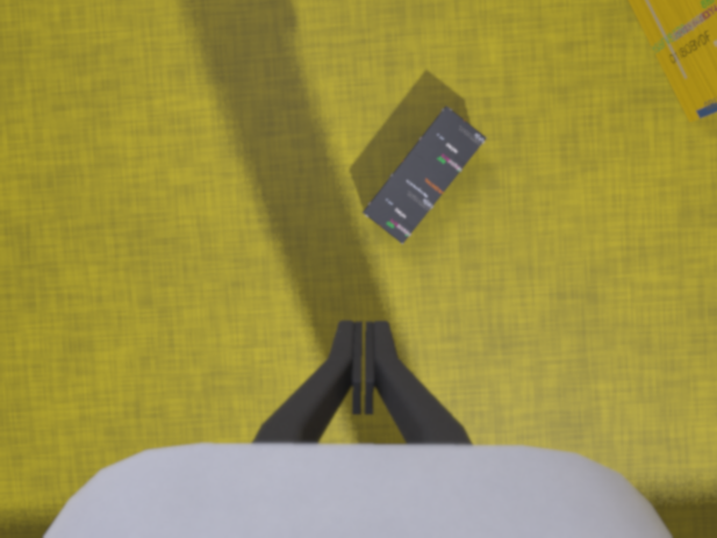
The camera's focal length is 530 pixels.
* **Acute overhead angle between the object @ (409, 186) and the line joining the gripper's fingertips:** 52 degrees
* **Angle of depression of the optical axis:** 85 degrees
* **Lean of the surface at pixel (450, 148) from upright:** 90 degrees
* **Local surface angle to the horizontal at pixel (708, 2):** 90 degrees
